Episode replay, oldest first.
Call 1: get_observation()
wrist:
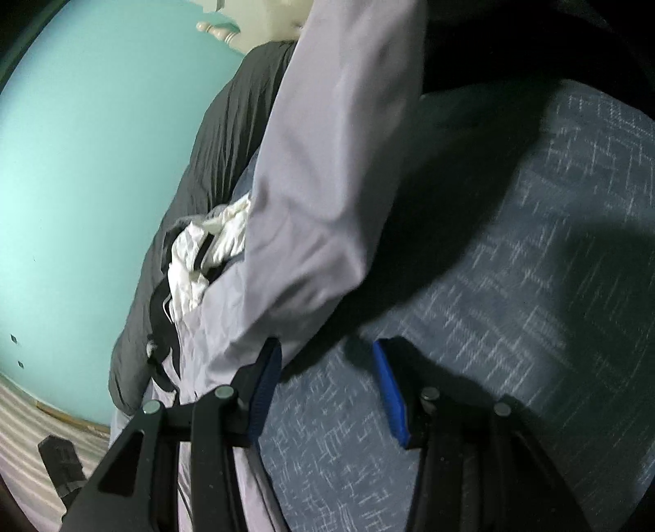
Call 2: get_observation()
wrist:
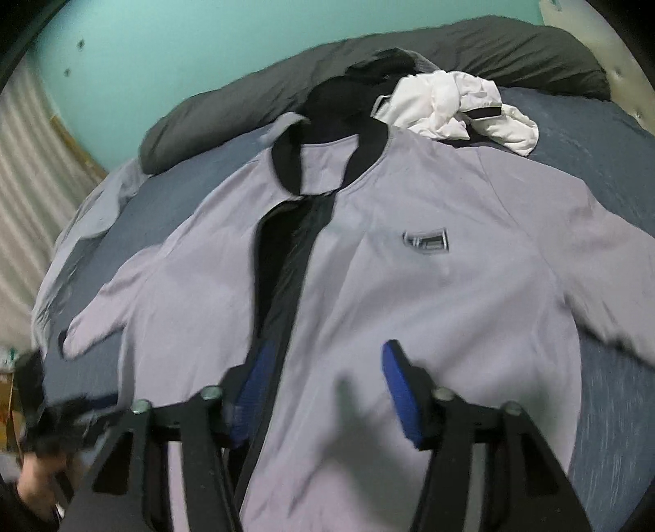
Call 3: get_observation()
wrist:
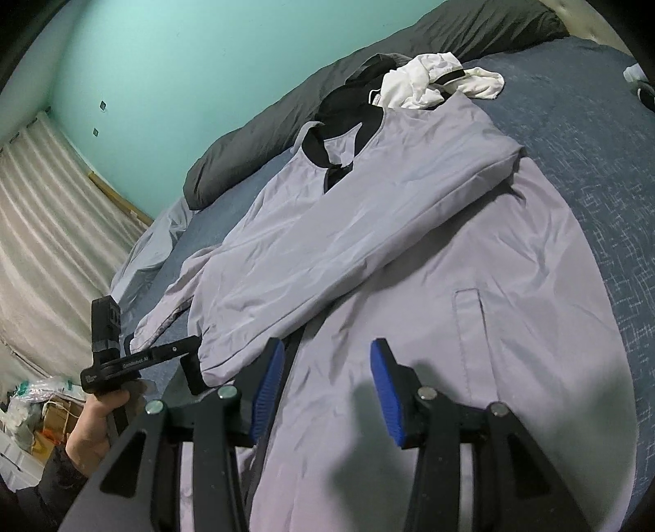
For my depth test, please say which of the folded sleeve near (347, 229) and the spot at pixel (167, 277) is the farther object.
spot at pixel (167, 277)
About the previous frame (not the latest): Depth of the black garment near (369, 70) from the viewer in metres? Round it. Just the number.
0.40
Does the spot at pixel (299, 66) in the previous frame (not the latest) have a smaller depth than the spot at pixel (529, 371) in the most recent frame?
No
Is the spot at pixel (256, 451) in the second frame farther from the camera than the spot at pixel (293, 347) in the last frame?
No
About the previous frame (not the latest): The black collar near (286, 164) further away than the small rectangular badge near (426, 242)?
Yes
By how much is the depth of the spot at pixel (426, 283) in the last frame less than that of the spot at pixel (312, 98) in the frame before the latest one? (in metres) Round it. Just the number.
0.20
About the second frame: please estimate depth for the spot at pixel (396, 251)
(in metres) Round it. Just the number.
0.20
